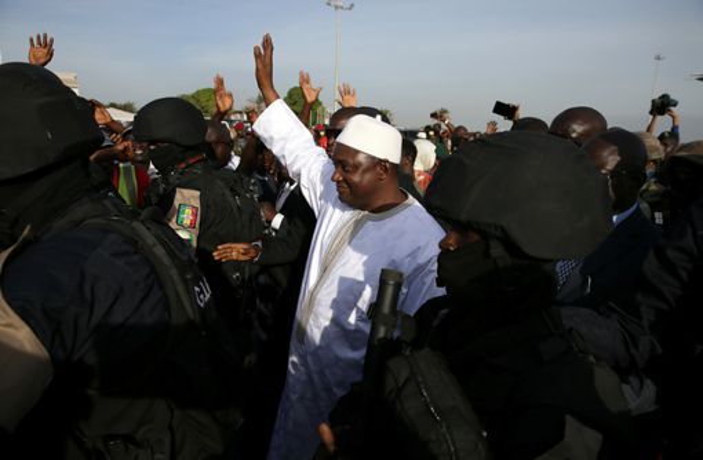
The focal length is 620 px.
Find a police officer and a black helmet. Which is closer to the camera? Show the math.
Police officer: pixel (196, 197), depth ≈ 221.4 cm
Black helmet: pixel (524, 193), depth ≈ 106.8 cm
Compare the depths: 106.8 < 221.4
Answer: black helmet
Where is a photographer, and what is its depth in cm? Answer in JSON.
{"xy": [670, 112], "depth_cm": 431.5}
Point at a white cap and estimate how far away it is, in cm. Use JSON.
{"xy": [372, 138], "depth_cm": 166.9}
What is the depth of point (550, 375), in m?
0.991
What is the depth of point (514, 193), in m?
1.071
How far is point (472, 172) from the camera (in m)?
1.107
